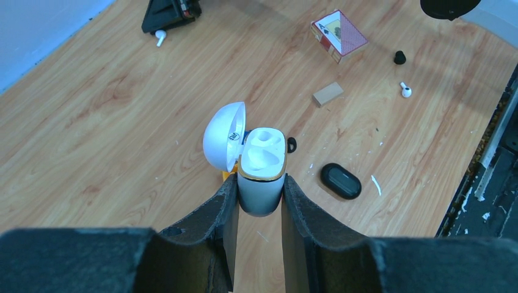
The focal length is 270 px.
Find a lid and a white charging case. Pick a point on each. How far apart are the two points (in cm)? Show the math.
Lid: pixel (225, 127), depth ≈ 11.8 cm
White charging case: pixel (258, 155), depth ≈ 12.4 cm
Offset in the image plane ≈ 1.9 cm
Depth offset = 12.4 − 11.8 = 0.6 cm
Total distance = √(offset in the image plane² + depth offset²) = √(1.9² + 0.6²) = 2.0 cm
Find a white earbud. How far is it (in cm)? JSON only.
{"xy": [160, 35], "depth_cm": 48.4}
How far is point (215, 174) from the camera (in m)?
0.415
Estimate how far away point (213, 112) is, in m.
0.447
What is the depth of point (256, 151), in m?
0.125
